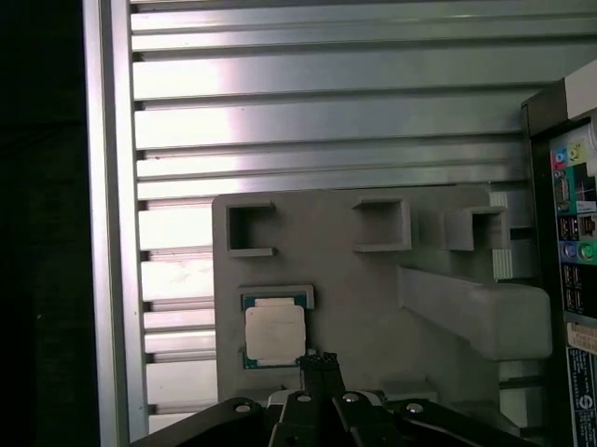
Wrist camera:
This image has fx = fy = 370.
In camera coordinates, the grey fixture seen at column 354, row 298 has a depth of 29 centimeters.
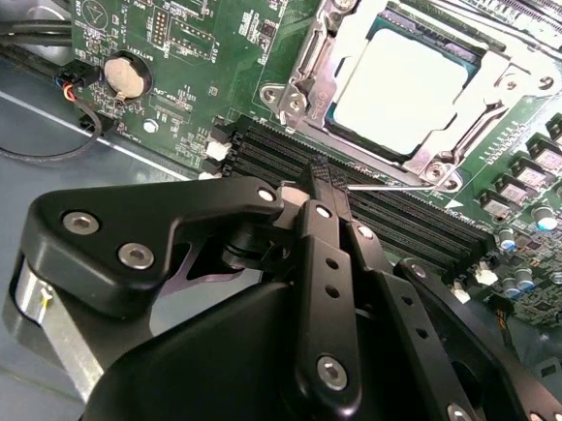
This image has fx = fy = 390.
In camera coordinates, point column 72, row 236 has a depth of 7 centimeters.
